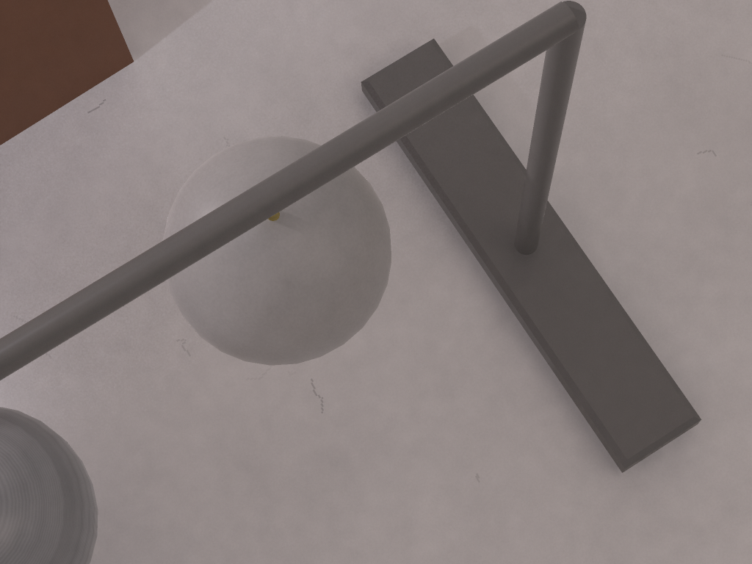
**Give the depth of the spot at (390, 205) relative to the camera. I need it in centimetres.**
56.8 centimeters

**Give the depth of the ball at (283, 262) relative to the camera. I need it in centimetres.**
38.1 centimeters

**Give the depth of the spot at (103, 516) relative to the camera. I need it in centimetres.**
54.2 centimeters

**Give the depth of the spot at (688, 429) relative to the camera. I need it in centimetres.**
53.8 centimeters

**Give the depth of the spot at (515, 19) relative to the camera. I need it in centimetres.**
58.6 centimeters

